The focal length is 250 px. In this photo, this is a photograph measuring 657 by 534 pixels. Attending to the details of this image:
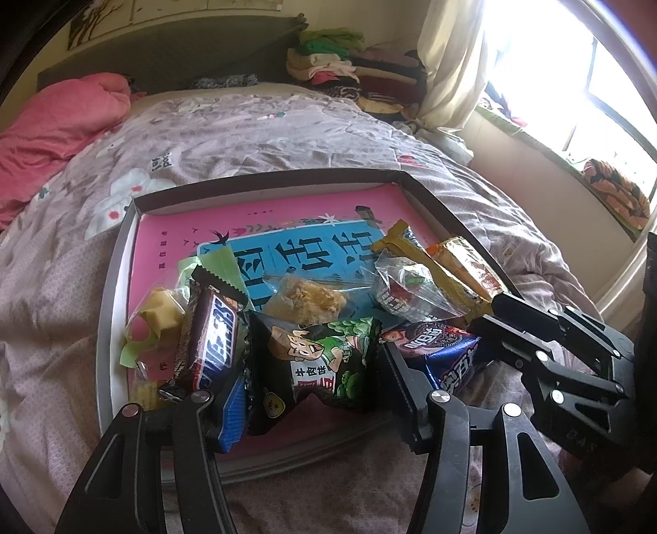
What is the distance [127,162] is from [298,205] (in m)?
0.302

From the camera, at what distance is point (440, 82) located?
1147mm

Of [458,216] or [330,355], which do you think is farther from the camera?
[458,216]

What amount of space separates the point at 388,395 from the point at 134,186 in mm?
343

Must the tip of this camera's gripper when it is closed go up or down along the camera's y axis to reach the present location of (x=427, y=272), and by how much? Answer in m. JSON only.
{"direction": "up", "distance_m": 0.040}

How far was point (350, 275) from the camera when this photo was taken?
7.62 inches

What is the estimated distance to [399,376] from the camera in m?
0.085

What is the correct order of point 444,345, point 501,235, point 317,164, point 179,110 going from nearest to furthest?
point 444,345 < point 501,235 < point 317,164 < point 179,110

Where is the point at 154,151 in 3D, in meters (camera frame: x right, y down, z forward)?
(-0.277, -0.212, 0.307)

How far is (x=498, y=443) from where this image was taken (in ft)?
0.166

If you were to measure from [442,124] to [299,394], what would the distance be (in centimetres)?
171.8

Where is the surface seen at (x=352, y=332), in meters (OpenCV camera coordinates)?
(0.013, 0.022, 0.109)

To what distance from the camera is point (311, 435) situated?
115mm

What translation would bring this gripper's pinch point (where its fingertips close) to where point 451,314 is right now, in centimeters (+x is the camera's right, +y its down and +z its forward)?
(8.4, -1.3, 2.0)

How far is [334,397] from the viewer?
0.311 ft

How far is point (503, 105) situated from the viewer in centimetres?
126.8

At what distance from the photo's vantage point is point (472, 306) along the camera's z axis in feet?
0.526

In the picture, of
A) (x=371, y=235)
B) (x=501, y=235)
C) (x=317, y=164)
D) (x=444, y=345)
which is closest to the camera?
(x=444, y=345)

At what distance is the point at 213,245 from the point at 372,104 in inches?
65.18

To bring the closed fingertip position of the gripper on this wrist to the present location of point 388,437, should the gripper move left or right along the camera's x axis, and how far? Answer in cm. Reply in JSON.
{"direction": "right", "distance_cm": 3.6}

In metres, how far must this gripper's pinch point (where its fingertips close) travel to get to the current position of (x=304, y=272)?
0.072

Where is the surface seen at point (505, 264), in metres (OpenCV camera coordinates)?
(0.228, -0.021, 0.258)

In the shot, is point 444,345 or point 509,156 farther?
point 509,156

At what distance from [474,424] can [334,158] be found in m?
0.388

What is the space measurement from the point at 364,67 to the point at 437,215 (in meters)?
1.677

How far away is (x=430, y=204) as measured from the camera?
25.5cm

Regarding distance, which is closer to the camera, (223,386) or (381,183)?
(223,386)
